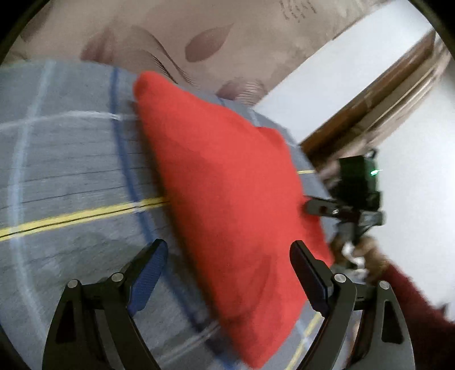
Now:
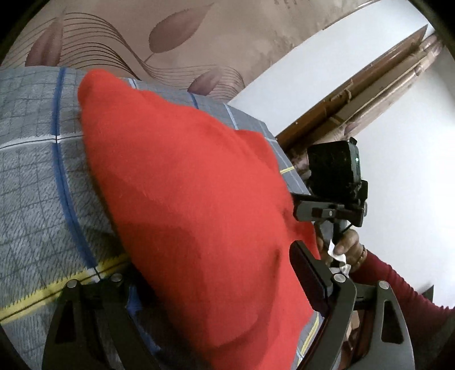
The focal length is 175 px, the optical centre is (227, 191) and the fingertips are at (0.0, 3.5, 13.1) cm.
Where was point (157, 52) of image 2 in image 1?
[192, 61]
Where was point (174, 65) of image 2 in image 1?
[205, 73]
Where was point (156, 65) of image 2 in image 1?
[190, 72]
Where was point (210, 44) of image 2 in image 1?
[234, 56]
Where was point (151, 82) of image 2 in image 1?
[186, 86]
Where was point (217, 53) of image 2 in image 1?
[240, 64]
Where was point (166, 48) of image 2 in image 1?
[198, 58]
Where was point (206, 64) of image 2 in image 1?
[231, 73]
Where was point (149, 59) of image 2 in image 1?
[185, 67]
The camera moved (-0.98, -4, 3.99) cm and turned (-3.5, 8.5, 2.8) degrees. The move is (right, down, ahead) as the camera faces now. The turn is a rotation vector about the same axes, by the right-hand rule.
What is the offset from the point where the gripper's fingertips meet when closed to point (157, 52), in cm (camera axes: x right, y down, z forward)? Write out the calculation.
Match in image 1: (192, 61)
Lens distortion: too large to triangulate
Depth by eye ≈ 15.9 cm
Right of the camera ≈ -9.0 cm
Down from the camera ≈ -18.0 cm
From the fingertips = (right, down, depth) - fingertips = (-9.0, -18.0, 15.9) - (0.0, 3.5, 13.1) = (-9.0, -21.5, 2.8) cm
Between the fingers? no
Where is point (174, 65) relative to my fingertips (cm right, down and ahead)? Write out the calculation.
Match in image 1: (205, 73)
Lens distortion: too large to triangulate
Depth by eye ≈ 19.8 cm
Right of the camera ≈ -7.8 cm
Down from the camera ≈ -18.5 cm
From the fingertips = (right, down, depth) - fingertips = (-7.8, -18.5, 19.8) - (0.0, 3.5, 13.1) = (-7.8, -22.0, 6.7) cm
Between the fingers? no
